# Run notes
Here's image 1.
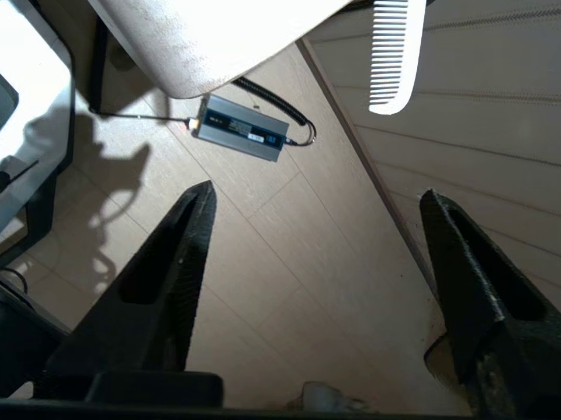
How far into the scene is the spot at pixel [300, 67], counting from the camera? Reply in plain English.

I'd estimate 0.931 metres.

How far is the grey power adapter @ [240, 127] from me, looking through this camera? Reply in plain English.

Its depth is about 0.913 metres.

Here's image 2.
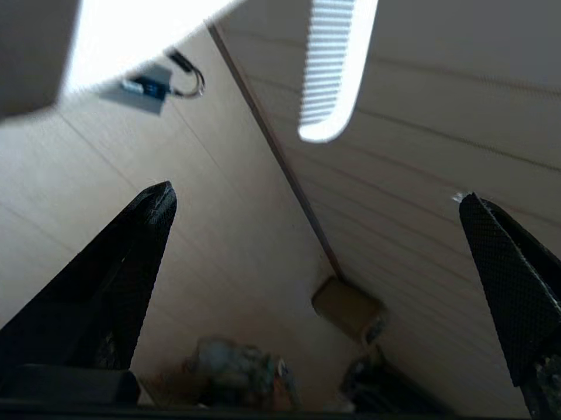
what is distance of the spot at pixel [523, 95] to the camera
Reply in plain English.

The spot at pixel [523, 95] sits about 0.411 metres away.

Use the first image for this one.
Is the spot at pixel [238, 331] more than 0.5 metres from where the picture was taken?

yes

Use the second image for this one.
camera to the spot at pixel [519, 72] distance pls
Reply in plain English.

0.395 metres or so.

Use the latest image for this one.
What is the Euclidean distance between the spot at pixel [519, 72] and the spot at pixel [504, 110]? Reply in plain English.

About 0.056 metres.

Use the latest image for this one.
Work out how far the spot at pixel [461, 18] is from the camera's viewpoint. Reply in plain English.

Depth: 0.400 metres.

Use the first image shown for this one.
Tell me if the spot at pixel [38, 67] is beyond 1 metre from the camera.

no

